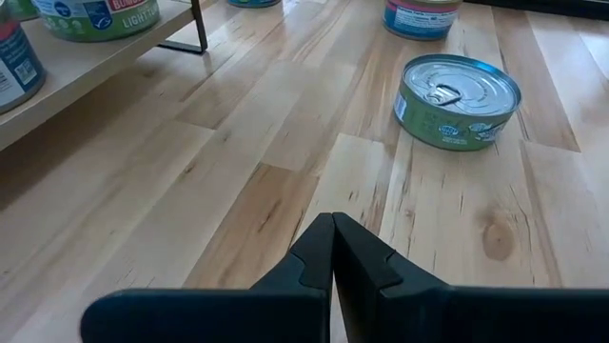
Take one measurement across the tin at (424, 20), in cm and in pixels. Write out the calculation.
Real size ≈ 7.6 cm
Edge pixels: (383, 20), (454, 20)
Apparent size = 454 - 383 = 71 px
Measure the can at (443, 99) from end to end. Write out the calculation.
Real size ≈ 7.5 cm
Edge pixels: (400, 86), (508, 119)
Apparent size = √((508 - 400)² + (119 - 86)²) = 113 px
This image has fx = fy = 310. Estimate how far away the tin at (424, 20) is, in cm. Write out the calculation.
Depth = focal length × real size / apparent size = 310 × 7.6 / 71 = 33.2 cm
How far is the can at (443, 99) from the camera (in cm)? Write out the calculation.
Depth = focal length × real size / apparent size = 310 × 7.5 / 113 = 20.6 cm
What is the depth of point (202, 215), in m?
0.18
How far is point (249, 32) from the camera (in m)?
0.35
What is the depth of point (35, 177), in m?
0.20
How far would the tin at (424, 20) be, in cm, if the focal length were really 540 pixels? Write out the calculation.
Depth = focal length × real size / apparent size = 540 × 7.6 / 71 = 57.8 cm
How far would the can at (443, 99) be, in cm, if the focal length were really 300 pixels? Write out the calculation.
Depth = focal length × real size / apparent size = 300 × 7.5 / 113 = 19.9 cm
